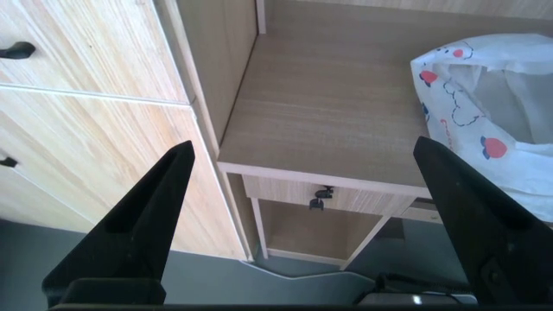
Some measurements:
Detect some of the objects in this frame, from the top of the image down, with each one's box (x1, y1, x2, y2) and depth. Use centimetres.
light wooden cabinet: [0, 0, 188, 102]; 28.0 cm
light wooden cabinet: [218, 0, 553, 269]; 46.7 cm
white plastic bag: [411, 34, 553, 221]; 49.0 cm
light wooden cabinet: [0, 89, 245, 259]; 47.4 cm
light wooden cabinet: [0, 167, 93, 232]; 80.8 cm

